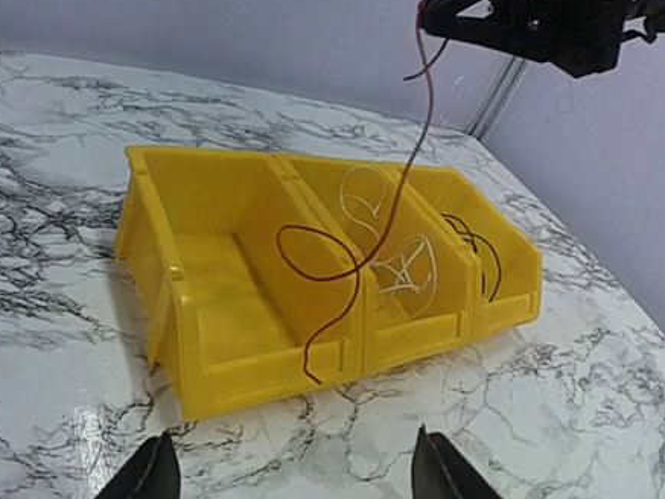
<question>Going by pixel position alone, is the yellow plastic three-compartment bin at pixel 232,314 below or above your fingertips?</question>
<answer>Above.</answer>
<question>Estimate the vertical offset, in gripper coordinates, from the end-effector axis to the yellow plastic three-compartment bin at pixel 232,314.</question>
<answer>Down: 13.7 cm.</answer>
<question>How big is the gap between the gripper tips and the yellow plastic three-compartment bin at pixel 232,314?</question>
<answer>26.7 cm.</answer>
